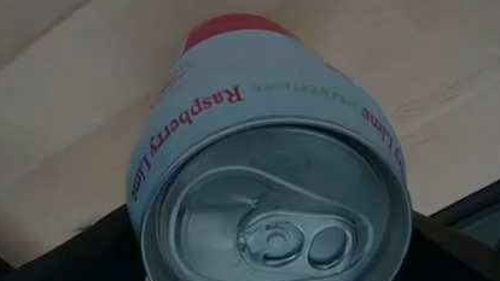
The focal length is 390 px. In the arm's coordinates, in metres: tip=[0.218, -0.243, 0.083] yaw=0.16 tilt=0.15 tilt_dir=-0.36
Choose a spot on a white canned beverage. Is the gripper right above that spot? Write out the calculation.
White canned beverage: pixel (268, 198)
Where the gripper would land: (266, 221)
Gap right in the picture: about -0.006 m
Gap up in the picture: about 0.022 m
Picture right, in the arm's axes = (cos(yaw), sin(yaw)) = (cos(0.16), sin(0.16)) = (0.987, 0.159)
Picture up, in the arm's axes = (-sin(yaw), cos(yaw)) = (-0.159, 0.987)
Move = gap right * picture right + gap up * picture up = -0.006 * (0.987, 0.159) + 0.022 * (-0.159, 0.987) = (-0.009, 0.021) m
Goal = tip + move = (0.218, -0.243) + (-0.009, 0.021) = (0.209, -0.222) m
Length of the move = sqrt((-0.009)^2 + 0.021^2) = 0.023 m
Lined up (within 0.02 m)? 0.023 >= 0.02, so no
